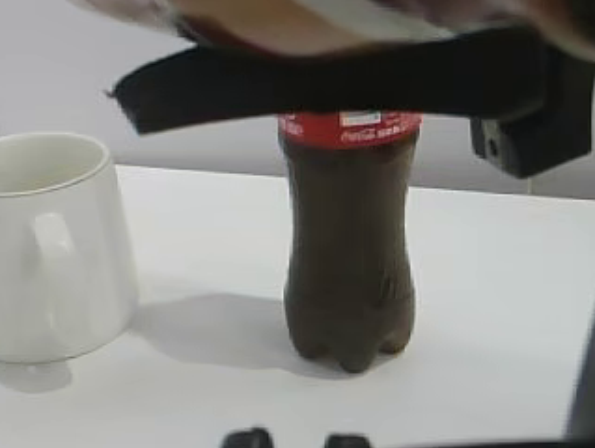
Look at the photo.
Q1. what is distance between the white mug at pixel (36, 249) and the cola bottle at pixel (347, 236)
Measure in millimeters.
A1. 142

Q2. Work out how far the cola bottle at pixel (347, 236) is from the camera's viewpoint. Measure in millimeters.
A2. 406

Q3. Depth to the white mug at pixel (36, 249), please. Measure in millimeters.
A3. 416

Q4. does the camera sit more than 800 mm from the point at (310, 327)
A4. No

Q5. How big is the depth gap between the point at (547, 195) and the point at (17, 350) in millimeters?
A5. 195

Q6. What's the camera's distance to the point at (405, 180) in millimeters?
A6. 413

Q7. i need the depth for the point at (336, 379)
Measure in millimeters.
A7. 424

